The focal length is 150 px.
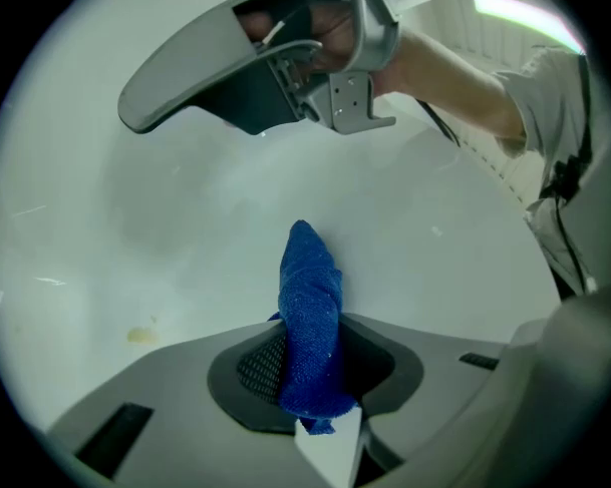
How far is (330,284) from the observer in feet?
0.329

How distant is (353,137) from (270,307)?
0.229 m

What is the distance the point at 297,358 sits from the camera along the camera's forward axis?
0.076m

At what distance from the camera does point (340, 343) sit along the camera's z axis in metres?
0.088

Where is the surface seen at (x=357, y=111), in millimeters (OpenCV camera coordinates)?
(36, -94, 84)

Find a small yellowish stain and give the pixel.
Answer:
(141, 336)

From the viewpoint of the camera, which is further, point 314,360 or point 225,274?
point 225,274

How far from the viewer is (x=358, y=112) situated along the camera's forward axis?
84 mm

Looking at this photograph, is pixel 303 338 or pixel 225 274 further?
pixel 225 274

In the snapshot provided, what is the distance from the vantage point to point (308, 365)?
0.073m

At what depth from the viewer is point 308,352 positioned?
0.249 ft

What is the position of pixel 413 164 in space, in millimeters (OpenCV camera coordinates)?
(124, -92, 139)

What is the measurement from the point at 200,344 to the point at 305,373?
59 mm

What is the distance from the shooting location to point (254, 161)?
0.184 meters

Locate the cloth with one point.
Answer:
(311, 319)

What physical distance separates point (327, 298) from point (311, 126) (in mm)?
202

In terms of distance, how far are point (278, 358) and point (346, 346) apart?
44 millimetres

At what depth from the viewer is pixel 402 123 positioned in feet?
0.461
